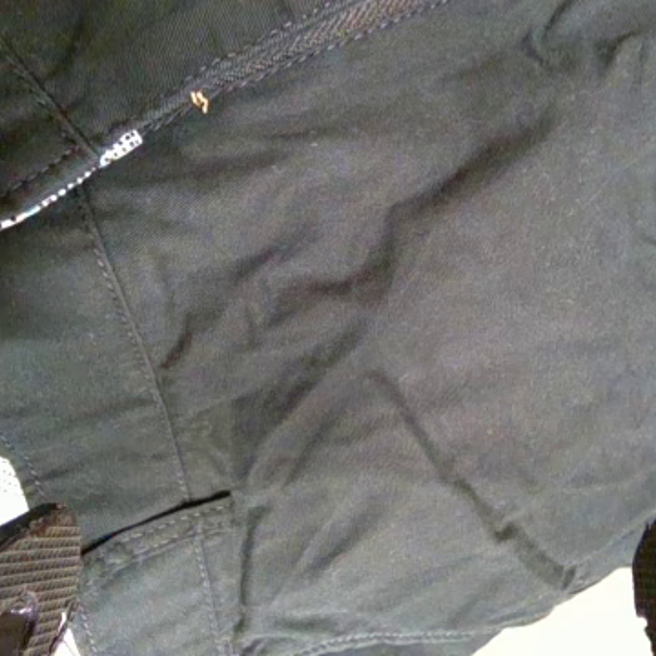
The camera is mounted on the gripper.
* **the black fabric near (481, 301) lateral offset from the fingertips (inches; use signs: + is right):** 1.5
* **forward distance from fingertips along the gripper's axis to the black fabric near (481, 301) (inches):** 3.8
